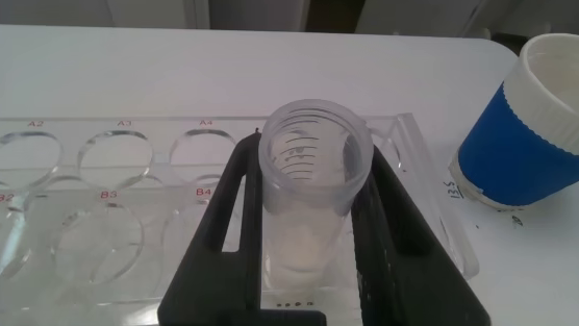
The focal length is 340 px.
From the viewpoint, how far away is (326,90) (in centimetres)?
27.2

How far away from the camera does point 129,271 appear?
16.4cm

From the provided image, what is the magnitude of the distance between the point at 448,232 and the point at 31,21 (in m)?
1.25

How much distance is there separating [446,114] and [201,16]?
2.149 feet

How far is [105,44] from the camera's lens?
0.861 feet

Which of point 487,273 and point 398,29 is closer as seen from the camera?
point 487,273

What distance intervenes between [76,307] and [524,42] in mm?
2010

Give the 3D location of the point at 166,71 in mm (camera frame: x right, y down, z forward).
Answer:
(-94, -70, 254)

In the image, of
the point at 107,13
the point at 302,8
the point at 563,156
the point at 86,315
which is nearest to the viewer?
the point at 86,315

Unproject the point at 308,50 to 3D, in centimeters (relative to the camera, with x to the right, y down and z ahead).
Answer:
(1.7, -9.8, 29.6)

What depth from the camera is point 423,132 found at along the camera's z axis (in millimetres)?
259

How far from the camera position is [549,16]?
1524 mm

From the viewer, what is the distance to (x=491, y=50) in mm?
340

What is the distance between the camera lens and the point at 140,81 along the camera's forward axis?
0.800ft

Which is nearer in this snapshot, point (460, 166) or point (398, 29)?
point (460, 166)

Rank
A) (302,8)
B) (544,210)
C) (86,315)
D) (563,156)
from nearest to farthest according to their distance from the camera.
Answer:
(86,315) < (563,156) < (544,210) < (302,8)

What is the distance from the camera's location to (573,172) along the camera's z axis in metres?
0.18

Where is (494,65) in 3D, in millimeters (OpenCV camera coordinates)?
(194, -93, 325)

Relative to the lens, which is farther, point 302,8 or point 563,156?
point 302,8

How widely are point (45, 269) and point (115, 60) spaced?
16.2 centimetres

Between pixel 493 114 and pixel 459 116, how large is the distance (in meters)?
0.07

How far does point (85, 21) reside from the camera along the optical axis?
1.00m

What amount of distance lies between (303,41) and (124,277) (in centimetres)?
23.6
